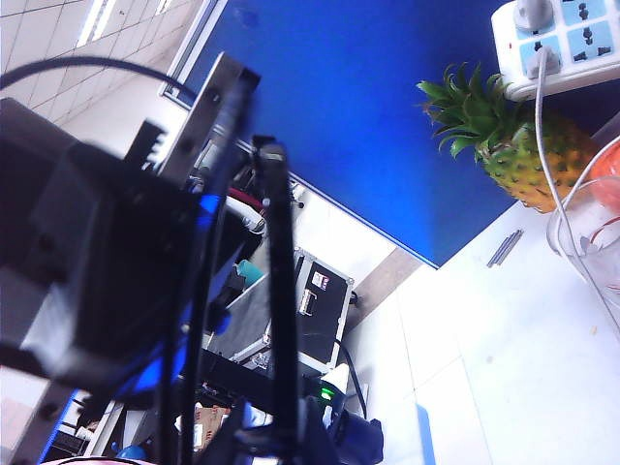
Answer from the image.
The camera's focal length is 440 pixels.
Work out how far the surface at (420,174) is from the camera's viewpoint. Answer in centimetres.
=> Close to 58.4 cm.
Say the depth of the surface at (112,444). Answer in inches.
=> Approximately 119.0 in.
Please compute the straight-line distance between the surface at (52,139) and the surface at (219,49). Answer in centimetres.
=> About 40.1 cm, straight-line.
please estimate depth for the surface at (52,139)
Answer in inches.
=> About 5.9 in.
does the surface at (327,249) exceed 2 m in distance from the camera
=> yes
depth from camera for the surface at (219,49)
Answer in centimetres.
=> It's 50.8 cm away.
